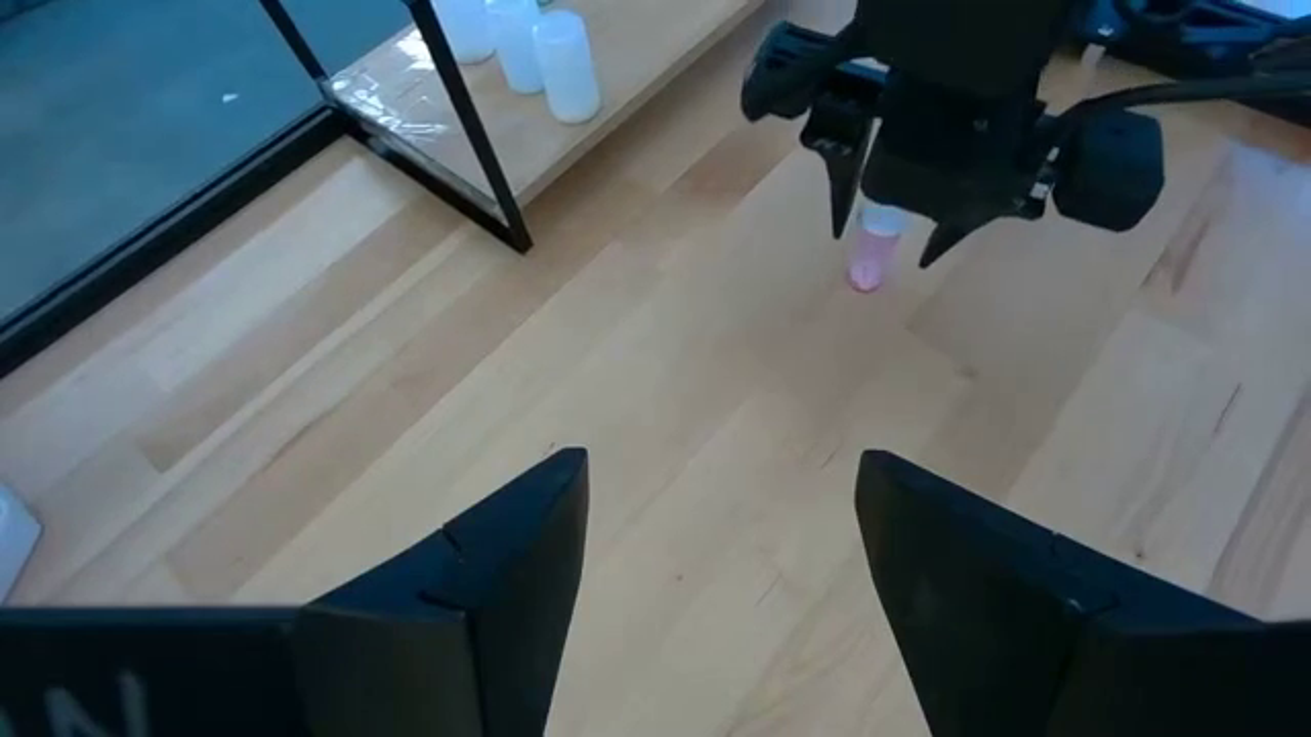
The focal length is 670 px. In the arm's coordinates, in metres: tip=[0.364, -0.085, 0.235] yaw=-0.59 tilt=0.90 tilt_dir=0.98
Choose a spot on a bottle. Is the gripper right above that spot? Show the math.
Bottle: pixel (881, 228)
Where the gripper would land: (687, 677)
Gap right in the picture ≈ 0.108 m
Gap up in the picture ≈ 0.216 m
Picture right, in the arm's axes = (cos(yaw), sin(yaw)) = (cos(-0.59), sin(-0.59)) = (0.831, -0.556)
Picture up, in the arm's axes = (-sin(yaw), cos(yaw)) = (0.556, 0.831)
Move = gap right * picture right + gap up * picture up = 0.108 * (0.831, -0.556) + 0.216 * (0.556, 0.831) = (0.210, 0.119) m
New position = tip + move = (0.364, -0.085) + (0.210, 0.119) = (0.574, 0.034) m
Length of the move = sqrt(0.210^2 + 0.119^2) = 0.241 m
Lined up (within 0.02 m)? 0.241 >= 0.02, so no
